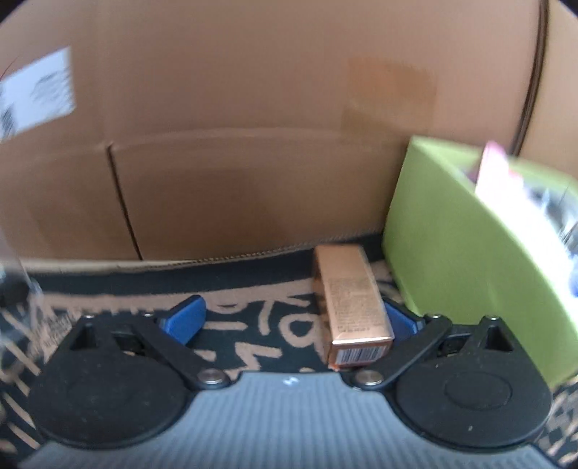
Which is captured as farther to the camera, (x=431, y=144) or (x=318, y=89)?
(x=431, y=144)

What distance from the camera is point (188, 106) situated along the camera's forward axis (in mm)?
116

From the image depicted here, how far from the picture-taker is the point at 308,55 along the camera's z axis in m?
0.11

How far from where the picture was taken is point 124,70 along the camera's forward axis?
0.09 m

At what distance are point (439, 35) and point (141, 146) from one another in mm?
183

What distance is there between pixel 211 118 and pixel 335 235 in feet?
0.37

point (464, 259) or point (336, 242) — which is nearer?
point (464, 259)

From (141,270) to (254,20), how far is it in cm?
17.1

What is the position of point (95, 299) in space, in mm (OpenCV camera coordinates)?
(-136, 46, 149)

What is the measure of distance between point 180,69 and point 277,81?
0.05 m

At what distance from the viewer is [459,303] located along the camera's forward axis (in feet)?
0.38

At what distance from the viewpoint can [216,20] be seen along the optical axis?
0.09 meters

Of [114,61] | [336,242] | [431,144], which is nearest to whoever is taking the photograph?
[114,61]

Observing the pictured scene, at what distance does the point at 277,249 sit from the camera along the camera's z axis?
0.18 m

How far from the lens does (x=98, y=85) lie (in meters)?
0.09

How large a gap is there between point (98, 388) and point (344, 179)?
6.17 inches

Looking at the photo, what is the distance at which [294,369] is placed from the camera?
0.13 m

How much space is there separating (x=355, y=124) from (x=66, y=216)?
18.9 cm

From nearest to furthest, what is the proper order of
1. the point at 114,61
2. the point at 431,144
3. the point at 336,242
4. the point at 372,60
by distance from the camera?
the point at 114,61 < the point at 372,60 < the point at 431,144 < the point at 336,242

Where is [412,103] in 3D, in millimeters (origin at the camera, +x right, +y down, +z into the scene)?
(74, -78, 136)

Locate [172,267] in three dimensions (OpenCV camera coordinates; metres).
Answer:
(-0.081, 0.024, 0.175)

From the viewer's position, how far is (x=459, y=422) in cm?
3.5

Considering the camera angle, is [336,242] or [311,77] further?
[336,242]
